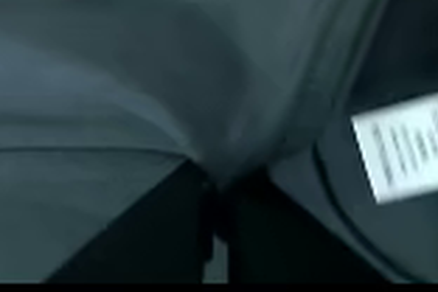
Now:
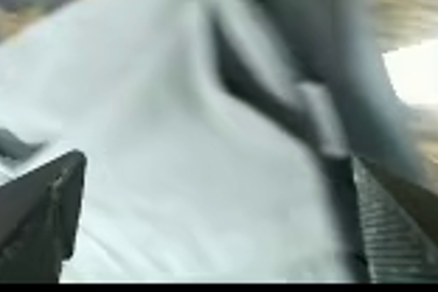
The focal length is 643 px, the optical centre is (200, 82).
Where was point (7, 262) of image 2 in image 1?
on the gripper
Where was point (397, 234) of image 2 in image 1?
on the gripper
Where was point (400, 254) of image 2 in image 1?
on the gripper
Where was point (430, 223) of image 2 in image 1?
on the gripper
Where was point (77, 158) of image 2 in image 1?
on the gripper
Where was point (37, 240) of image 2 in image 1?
on the gripper
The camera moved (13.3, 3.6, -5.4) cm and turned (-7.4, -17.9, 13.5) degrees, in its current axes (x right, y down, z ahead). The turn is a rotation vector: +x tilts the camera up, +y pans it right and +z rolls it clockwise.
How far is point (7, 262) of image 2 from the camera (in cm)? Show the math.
In image 1: it moves with the camera, so can't triangulate
Estimated depth ≈ 11.9 cm
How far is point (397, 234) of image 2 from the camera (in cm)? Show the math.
In image 1: it moves with the camera, so can't triangulate
Estimated depth ≈ 13.7 cm
